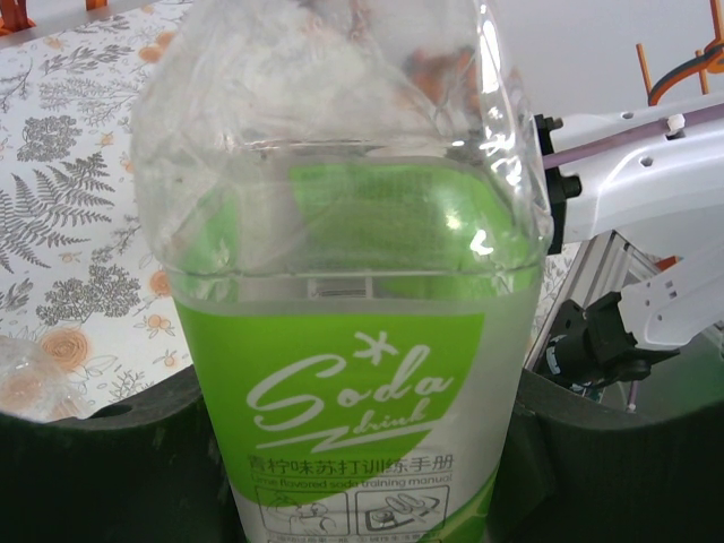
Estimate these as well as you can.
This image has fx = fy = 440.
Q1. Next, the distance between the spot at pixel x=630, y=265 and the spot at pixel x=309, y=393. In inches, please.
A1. 32.2in.

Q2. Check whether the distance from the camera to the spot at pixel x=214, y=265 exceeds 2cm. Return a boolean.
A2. True

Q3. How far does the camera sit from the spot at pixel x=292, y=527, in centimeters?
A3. 7.6cm.

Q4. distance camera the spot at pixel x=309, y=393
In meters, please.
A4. 0.063m.

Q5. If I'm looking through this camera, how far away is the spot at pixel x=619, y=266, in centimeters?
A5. 72.2cm.

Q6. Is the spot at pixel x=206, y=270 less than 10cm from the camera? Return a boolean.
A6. True

